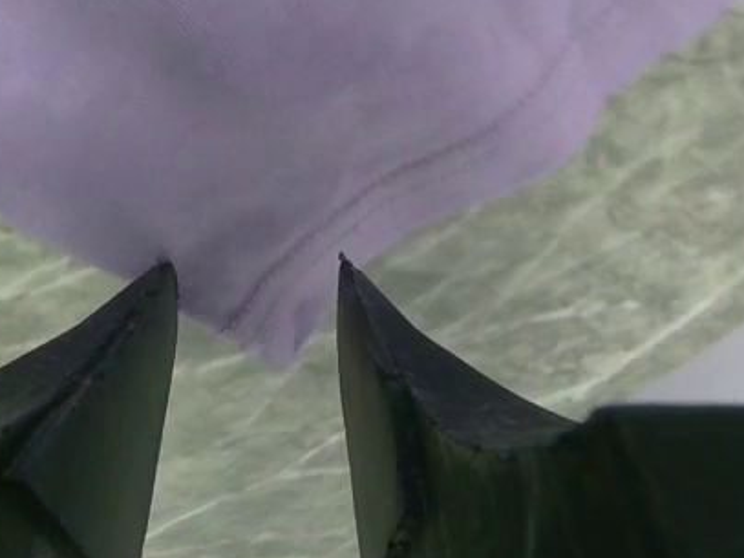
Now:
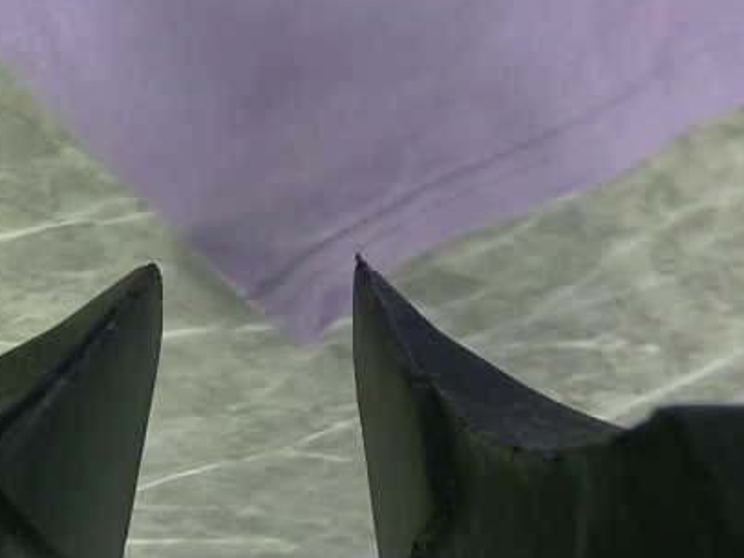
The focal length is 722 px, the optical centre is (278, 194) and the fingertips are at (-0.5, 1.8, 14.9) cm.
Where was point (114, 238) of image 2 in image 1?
[52, 305]
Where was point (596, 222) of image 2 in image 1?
[543, 193]
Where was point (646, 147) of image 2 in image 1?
[587, 116]
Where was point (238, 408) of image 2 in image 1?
[225, 443]
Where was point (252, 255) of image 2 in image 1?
[211, 289]
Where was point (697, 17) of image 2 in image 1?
out of view
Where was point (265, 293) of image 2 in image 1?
[233, 324]
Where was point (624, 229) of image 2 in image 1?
[574, 195]
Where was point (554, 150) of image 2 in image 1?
[502, 136]
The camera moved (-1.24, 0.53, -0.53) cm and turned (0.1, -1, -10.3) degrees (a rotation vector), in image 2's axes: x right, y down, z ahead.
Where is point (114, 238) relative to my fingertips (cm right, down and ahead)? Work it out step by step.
Match in image 1: (52, 305)
Lens distortion: small
With the camera's turn undone = (52, 305) rotated by (-0.1, 1, 10.3) degrees = (49, 265)
Shift in x = 49 - 114 = -65 px
Pixels from centre = 49 - 278 = -229 px
Depth = (focal length * move right - pixels from centre * move ahead) / shift = (722 * (-1.24) - (-229) * (-0.53)) / (-65) = (-895.28 - 121.37) / (-65) = -1016.65 / (-65) = 15.6 cm
Right of the camera = (x - centre x) * depth / focal length = (114 - 278) * 15.6 / 722 = -3.5 cm
Down from the camera = (y - centre y) * depth / focal length = (238 - 194) * 15.6 / 722 = 1.0 cm
Offset = (right, down, depth) - fingertips = (-3.5, 1.0, 15.6) - (-0.5, 1.8, 14.9) = (-3.0, -0.8, 0.7) cm
Between the fingers? maybe
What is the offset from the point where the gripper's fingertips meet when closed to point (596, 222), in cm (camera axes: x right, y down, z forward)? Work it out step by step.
Match in image 1: (543, 193)
Lens distortion: small
With the camera's turn undone = (543, 193) rotated by (-0.1, 1, 10.3) degrees = (553, 243)
Shift in x = 553 - 596 = -43 px
Pixels from centre = 553 - 278 = 275 px
Depth = (focal length * move right - pixels from centre * move ahead) / shift = (722 * (-1.24) - 275 * (-0.53)) / (-43) = (-895.28 - (-145.75)) / (-43) = -749.53 / (-43) = 17.4 cm
Right of the camera = (x - centre x) * depth / focal length = (596 - 278) * 17.4 / 722 = 7.7 cm
Down from the camera = (y - centre y) * depth / focal length = (222 - 194) * 17.4 / 722 = 0.7 cm
Offset = (right, down, depth) - fingertips = (7.7, 0.7, 17.4) - (-0.5, 1.8, 14.9) = (8.2, -1.1, 2.5) cm
Between the fingers? no
